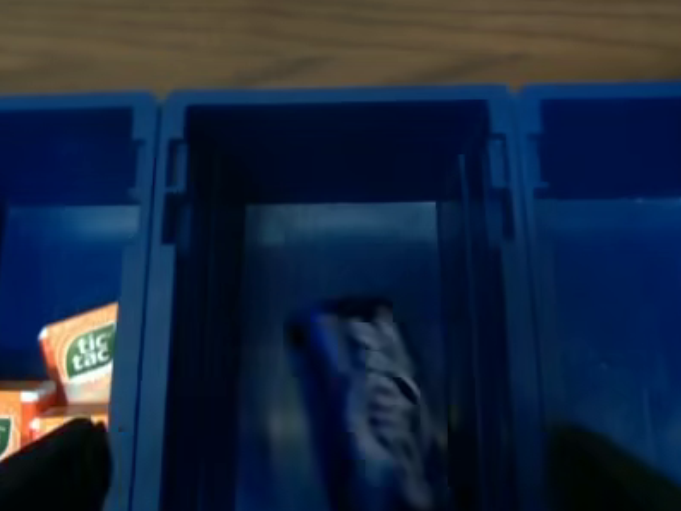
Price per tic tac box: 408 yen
[request] distance camera the blue candy bar seen at (x=371, y=402)
Use inches.
[reply] About 6.8 inches.
[request] What is the direct line distance between the spot at (x=196, y=414) and the blue candy bar seen at (x=371, y=402) (inches)?
[reply] I get 2.1 inches.
[request] How far does the spot at (x=426, y=119) lie from the point of view of this shot (inches)?
[reply] It's 6.6 inches away.
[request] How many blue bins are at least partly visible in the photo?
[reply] Three blue bins are at least partly visible.
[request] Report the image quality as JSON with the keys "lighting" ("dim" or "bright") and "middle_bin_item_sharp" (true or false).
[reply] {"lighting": "dim", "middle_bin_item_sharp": false}
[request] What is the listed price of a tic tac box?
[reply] 408 yen
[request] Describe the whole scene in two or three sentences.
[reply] Blue plastic bins stand side by side on a wood-grain surface. The left one holds orange and white tic tac boxes, the middle one holds a blurry blue package with pale lettering, and the visible part of the right one looks empty. Dark gripper fingers show at the bottom corners.
